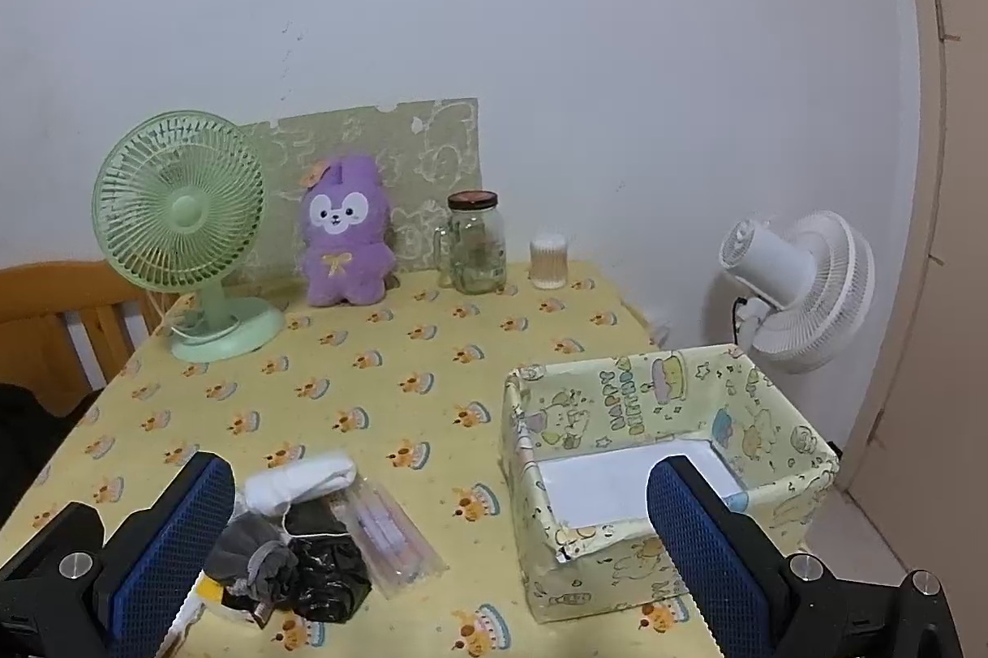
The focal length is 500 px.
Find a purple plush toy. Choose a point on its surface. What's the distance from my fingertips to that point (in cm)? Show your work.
Where the fingertips would meet: at (443, 455), depth ≈ 12.9 cm
Purple plush toy: at (346, 206), depth ≈ 71.4 cm
Ahead = object depth - fingertip depth = 71.4 - 12.9 = 58.5 cm
Right of the fingertips ≈ -13.7 cm
Down from the fingertips ≈ -19.9 cm
Total distance = √(ahead² + right² + down²) = √(58.5² + (-13.7)² + (-19.9)²) = 63.3 cm
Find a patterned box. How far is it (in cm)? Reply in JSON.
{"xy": [702, 392], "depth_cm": 36.7}
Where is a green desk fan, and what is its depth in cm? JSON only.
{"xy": [180, 187], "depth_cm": 49.0}
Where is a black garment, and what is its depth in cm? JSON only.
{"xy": [18, 447], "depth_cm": 67.1}
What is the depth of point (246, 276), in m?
0.83
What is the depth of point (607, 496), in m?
0.35
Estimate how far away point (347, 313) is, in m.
0.71
